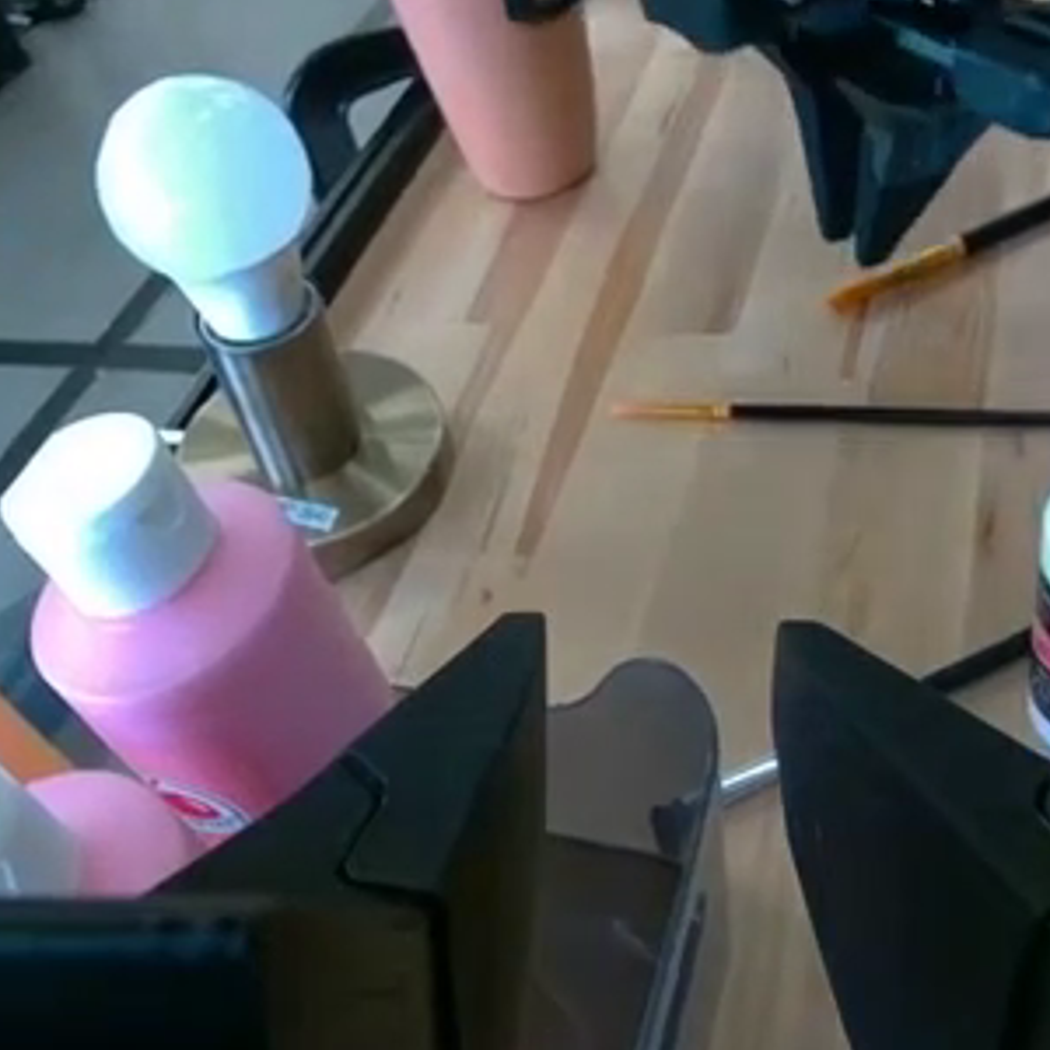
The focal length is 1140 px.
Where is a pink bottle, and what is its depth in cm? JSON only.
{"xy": [201, 656], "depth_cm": 18.4}
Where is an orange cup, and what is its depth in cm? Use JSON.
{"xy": [505, 68], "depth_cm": 46.5}
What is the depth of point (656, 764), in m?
0.248
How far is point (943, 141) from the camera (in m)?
0.342
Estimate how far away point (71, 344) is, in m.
2.188
